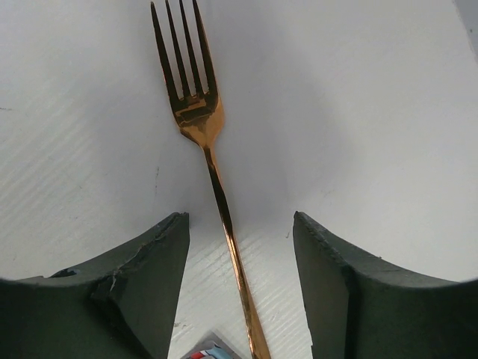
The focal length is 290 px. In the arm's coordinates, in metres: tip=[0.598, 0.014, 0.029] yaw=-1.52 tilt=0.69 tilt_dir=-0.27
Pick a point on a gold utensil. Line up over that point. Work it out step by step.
Gold utensil: at (198, 112)
Going straight down, the gripper lands at: (236, 213)
Offset right in the picture: about -0.018 m
Offset up in the picture: about 0.052 m
Picture right, in the arm's axes = (cos(yaw), sin(yaw)) = (cos(-1.52), sin(-1.52)) = (0.051, -0.999)
Picture up, in the arm's axes = (-sin(yaw), cos(yaw)) = (0.999, 0.051)
Move = offset right * picture right + offset up * picture up = -0.018 * (0.051, -0.999) + 0.052 * (0.999, 0.051) = (0.051, 0.021) m
Goal = tip + move = (0.598, 0.014) + (0.051, 0.021) = (0.649, 0.035) m
Distance to move = sqrt(0.051^2 + 0.021^2) = 0.055 m
Already lined up (within 0.02 m)? 0.055 >= 0.02, so no
